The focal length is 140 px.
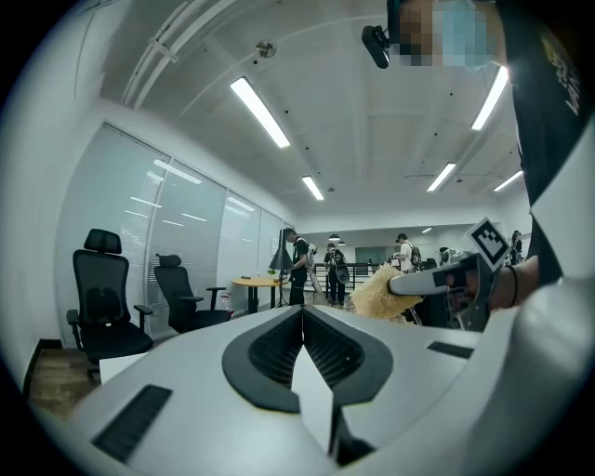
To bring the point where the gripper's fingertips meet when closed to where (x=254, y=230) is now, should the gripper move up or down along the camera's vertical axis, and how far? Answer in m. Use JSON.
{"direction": "up", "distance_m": 0.204}

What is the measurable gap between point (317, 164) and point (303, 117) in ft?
4.750

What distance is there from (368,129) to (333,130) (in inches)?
30.09

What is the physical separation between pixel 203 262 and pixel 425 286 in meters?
2.416

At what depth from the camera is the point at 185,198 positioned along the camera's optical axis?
5.452 ft

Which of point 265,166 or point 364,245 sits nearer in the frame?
point 265,166

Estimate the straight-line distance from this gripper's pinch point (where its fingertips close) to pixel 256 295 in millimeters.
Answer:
2711

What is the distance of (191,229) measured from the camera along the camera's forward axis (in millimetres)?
1760

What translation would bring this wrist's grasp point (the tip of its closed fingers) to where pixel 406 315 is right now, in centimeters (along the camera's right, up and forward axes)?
(123.8, -86.3, 115.4)

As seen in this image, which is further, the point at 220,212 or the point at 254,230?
the point at 254,230

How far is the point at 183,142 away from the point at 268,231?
2595 mm

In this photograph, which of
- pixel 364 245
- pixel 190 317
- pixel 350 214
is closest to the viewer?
pixel 190 317

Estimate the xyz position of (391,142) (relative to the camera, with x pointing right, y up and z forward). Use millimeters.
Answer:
(2177, 2214, 2576)

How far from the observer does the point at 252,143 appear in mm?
2739

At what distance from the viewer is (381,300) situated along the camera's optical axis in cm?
15.9

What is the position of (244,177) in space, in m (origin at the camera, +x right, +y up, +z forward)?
(-1.195, 1.320, 2.852)

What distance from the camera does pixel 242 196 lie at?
2.760 metres

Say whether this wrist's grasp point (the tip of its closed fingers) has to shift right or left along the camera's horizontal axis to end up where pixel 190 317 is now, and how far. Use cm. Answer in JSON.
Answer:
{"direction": "left", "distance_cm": 112.7}

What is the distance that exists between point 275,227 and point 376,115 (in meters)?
3.564

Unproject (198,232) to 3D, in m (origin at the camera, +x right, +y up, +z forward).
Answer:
(-1.516, 0.058, 1.853)

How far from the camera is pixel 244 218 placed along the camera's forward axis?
2.828m

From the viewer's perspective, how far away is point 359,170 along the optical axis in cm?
370.3

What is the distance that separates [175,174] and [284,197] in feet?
10.780

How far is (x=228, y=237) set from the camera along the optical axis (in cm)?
239.0

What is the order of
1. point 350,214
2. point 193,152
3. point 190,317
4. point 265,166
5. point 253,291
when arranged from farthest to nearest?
point 350,214 → point 265,166 → point 253,291 → point 193,152 → point 190,317

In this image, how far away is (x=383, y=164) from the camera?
10.892 ft

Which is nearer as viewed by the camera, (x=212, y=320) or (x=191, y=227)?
(x=212, y=320)
